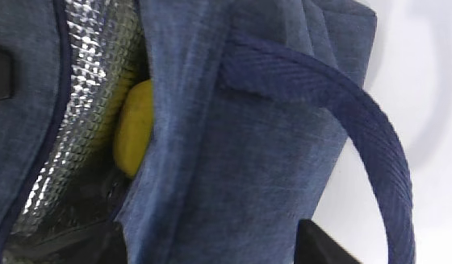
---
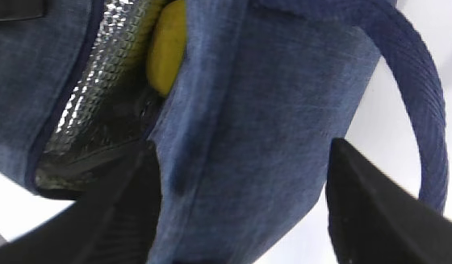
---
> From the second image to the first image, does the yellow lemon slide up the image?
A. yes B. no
B. no
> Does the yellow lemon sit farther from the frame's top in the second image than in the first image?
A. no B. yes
A. no
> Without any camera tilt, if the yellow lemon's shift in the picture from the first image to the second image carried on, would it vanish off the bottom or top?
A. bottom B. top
B. top
